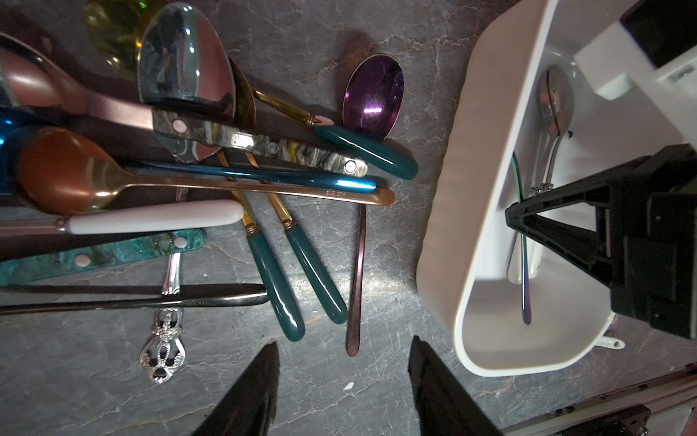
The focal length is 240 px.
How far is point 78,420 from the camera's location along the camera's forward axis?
0.16m

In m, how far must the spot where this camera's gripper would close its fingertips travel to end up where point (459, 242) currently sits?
0.10

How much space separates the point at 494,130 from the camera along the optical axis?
5.45 inches

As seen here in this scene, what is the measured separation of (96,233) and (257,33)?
0.433 feet

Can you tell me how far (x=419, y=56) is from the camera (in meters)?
0.17

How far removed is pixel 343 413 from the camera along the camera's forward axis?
22.2cm

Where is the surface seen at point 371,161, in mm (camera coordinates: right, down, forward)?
(17, -34, 164)

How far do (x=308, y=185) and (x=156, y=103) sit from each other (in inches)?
3.32

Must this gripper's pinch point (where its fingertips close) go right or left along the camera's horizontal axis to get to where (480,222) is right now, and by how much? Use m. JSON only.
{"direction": "right", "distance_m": 0.075}

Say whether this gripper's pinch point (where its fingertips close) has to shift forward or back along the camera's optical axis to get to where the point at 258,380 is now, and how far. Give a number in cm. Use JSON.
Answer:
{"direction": "back", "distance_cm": 2.1}

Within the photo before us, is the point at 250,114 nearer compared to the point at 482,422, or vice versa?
the point at 482,422

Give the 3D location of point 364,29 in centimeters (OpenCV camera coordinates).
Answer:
(1.1, -11.2, 15.6)

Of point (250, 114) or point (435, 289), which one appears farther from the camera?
point (435, 289)

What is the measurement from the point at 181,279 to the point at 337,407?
16.8 centimetres

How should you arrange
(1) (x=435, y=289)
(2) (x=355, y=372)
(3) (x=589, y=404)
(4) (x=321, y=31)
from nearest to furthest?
(4) (x=321, y=31)
(1) (x=435, y=289)
(2) (x=355, y=372)
(3) (x=589, y=404)

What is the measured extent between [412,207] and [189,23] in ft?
0.54

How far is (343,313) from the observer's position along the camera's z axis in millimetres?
183

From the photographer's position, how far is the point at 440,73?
17.7 centimetres

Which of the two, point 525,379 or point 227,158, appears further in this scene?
point 525,379

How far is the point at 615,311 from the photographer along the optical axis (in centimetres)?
13.6

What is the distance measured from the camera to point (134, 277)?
0.15m

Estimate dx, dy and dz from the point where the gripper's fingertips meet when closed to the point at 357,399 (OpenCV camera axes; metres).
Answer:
(0.010, 0.106, 0.128)

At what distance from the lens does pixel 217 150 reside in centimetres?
14.3

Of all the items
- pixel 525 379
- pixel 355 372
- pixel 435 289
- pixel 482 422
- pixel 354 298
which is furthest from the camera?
pixel 525 379

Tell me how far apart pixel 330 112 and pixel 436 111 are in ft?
0.27

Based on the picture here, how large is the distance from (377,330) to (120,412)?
0.19 m

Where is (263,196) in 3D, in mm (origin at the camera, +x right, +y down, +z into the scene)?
(-54, -12, 160)
